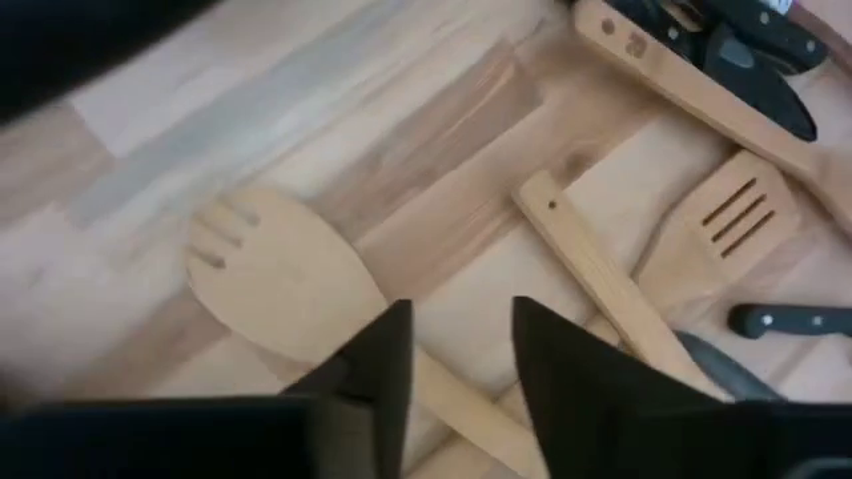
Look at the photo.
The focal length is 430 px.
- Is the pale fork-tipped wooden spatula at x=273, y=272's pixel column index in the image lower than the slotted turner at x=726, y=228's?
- Yes.
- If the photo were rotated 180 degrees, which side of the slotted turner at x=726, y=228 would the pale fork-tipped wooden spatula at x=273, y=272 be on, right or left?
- Right.
